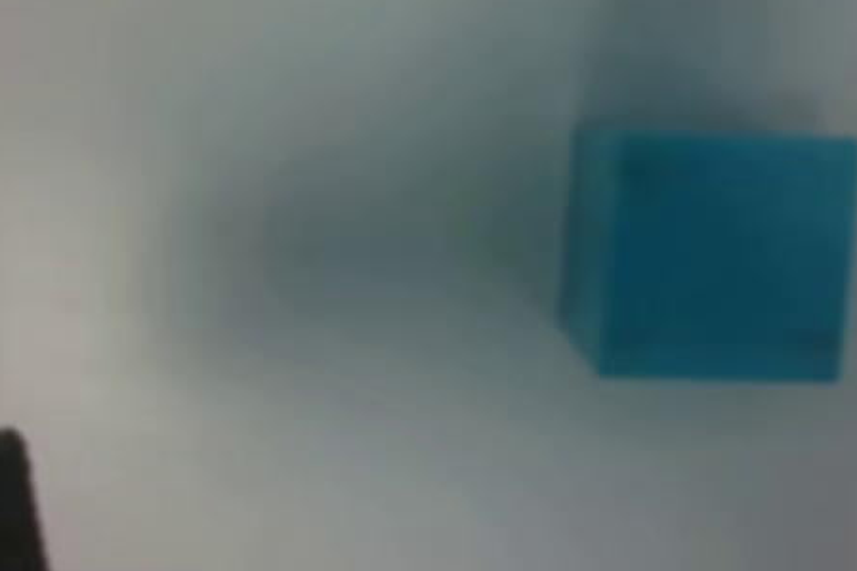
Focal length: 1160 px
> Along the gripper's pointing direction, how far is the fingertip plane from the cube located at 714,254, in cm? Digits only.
6.4
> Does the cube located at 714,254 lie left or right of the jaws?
right
